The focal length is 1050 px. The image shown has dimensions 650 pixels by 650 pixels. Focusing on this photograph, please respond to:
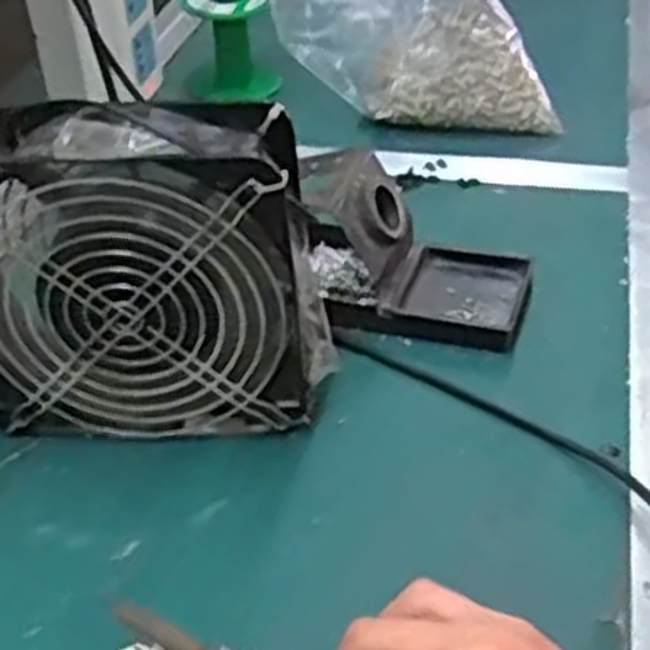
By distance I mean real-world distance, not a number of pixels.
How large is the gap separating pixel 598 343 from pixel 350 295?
0.444 feet

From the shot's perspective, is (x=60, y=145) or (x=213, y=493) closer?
(x=60, y=145)

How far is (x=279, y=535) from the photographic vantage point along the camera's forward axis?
0.459m

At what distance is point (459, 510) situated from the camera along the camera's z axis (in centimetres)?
46.3

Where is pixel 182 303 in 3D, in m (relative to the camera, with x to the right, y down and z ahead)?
(-0.061, -0.009, 0.451)

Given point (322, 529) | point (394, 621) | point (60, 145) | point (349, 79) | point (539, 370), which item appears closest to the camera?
point (394, 621)

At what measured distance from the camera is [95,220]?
43.0cm

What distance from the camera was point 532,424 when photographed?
48.9cm

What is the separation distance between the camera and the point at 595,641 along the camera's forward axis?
0.402 meters

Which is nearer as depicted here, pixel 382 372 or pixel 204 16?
pixel 382 372

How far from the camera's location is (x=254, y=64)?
0.771m

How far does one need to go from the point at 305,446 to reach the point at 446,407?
71 mm

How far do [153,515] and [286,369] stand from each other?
0.086 m

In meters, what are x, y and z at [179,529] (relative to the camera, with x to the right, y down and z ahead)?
(-0.063, 0.089, 0.461)

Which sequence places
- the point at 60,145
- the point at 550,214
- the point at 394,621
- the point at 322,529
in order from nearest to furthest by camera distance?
the point at 394,621 < the point at 60,145 < the point at 322,529 < the point at 550,214

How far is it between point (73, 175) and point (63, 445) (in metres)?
0.140

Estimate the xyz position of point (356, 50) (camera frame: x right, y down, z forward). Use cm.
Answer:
(2.2, -19.2, 72.4)

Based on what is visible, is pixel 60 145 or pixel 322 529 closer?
pixel 60 145

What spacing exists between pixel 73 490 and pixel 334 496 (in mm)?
117

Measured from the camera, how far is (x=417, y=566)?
1.472 ft

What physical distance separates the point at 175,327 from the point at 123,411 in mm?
60

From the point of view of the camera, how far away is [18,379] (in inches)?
18.85

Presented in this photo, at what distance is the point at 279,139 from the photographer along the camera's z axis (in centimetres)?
45.1
